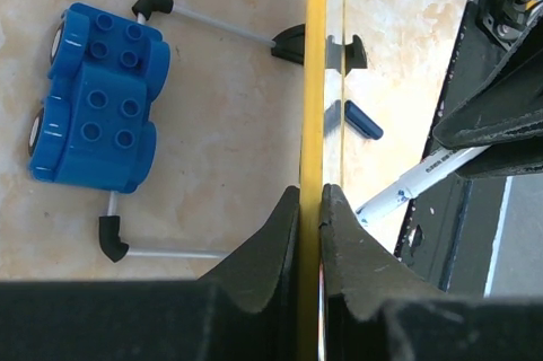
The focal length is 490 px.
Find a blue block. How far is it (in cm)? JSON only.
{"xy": [95, 142], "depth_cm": 23.1}
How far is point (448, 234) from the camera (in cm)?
44.3
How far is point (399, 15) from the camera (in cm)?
45.0
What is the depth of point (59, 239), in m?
0.249
